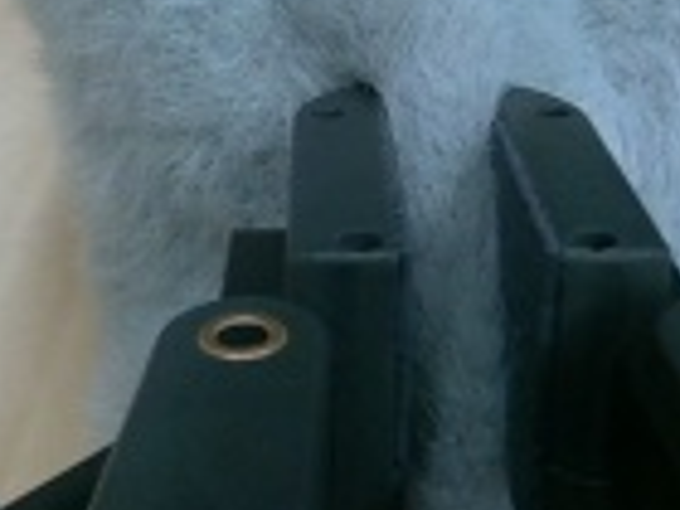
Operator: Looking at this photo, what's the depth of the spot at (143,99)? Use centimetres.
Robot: ~13.4 cm
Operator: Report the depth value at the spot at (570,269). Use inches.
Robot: ~3.3 in
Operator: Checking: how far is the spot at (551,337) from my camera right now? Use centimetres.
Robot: ~8.7 cm
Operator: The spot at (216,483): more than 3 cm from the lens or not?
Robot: yes
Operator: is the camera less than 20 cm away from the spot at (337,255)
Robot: yes
